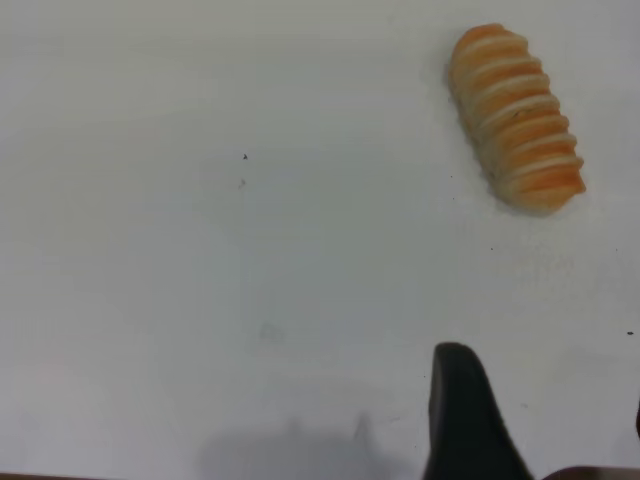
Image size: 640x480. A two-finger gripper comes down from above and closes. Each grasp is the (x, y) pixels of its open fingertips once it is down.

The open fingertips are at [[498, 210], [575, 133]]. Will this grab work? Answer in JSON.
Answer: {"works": true}

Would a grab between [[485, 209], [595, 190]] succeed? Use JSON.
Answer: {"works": false, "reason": "off_balance"}

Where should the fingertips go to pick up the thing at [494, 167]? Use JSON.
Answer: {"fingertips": [[459, 135], [561, 109]]}

